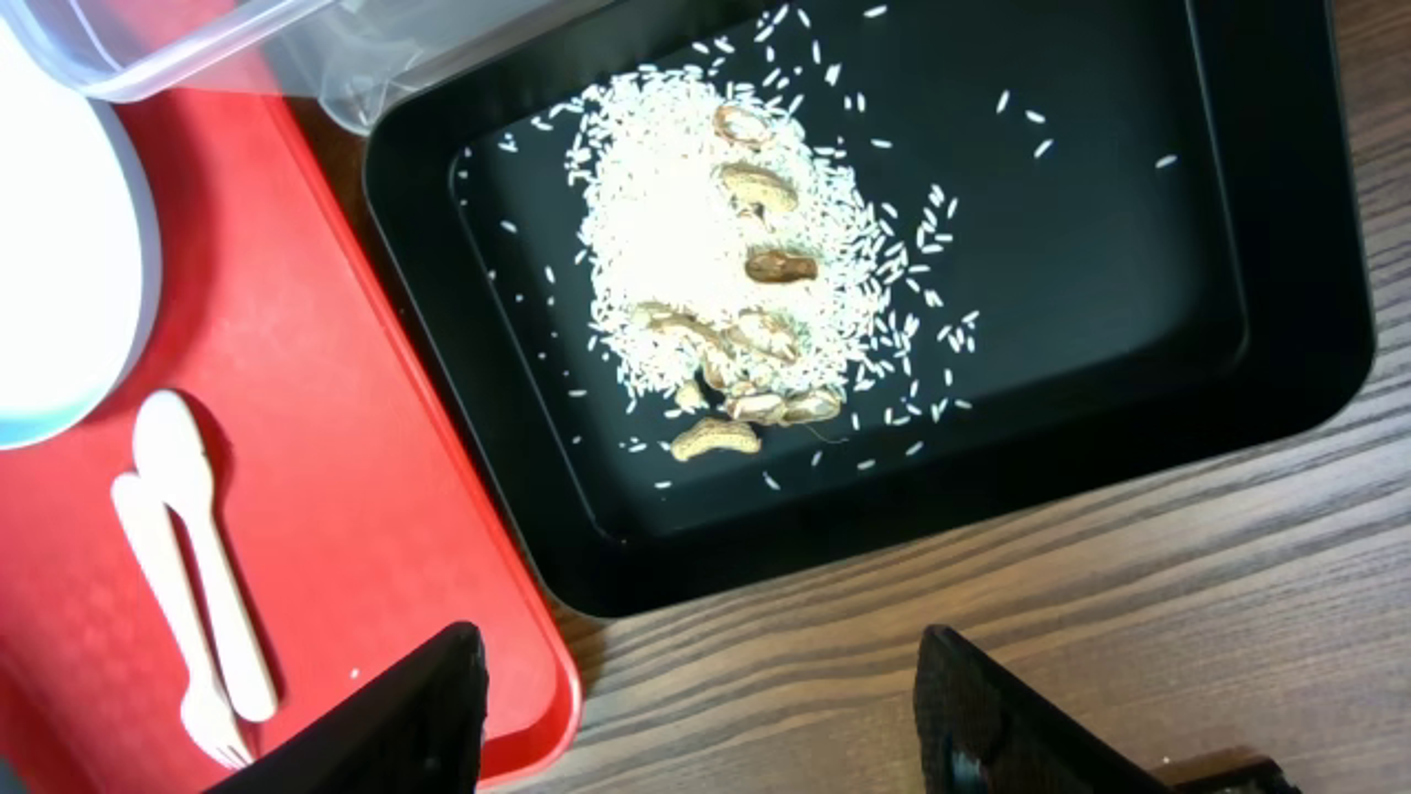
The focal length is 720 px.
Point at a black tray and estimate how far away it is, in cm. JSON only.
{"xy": [1149, 265], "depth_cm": 23.7}
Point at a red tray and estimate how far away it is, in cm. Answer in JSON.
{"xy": [375, 442], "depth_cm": 29.0}
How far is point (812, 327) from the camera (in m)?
0.254
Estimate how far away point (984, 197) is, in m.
0.238
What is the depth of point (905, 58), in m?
0.229
